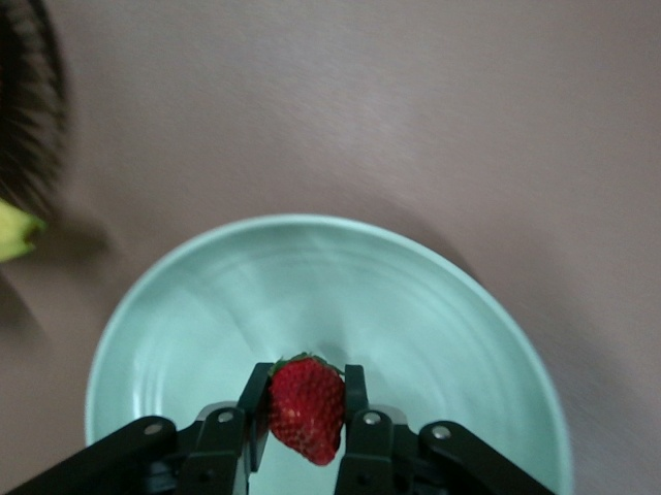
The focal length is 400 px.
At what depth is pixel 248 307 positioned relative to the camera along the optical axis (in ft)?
0.584

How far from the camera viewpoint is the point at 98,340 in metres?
0.204

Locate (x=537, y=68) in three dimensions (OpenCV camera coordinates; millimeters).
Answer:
(80, -72, 157)

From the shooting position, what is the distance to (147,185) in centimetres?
18.9

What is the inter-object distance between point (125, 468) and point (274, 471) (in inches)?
4.14

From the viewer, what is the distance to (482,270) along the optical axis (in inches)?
6.61

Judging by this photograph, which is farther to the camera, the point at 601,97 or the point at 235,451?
the point at 601,97

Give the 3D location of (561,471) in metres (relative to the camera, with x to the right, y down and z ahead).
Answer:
(0.083, 0.081, 0.145)

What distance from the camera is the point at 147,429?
10.8 centimetres

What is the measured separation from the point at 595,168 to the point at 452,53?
0.240 feet

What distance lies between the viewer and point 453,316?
160mm

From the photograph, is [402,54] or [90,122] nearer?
[402,54]

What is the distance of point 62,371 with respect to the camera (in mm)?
209

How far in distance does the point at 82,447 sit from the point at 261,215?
0.532 ft

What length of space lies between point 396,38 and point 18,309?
231 millimetres

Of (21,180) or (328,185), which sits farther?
(21,180)

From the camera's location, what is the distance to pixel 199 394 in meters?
0.188

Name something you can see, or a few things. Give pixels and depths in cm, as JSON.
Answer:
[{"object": "strawberry", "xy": [306, 406], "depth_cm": 13.3}]
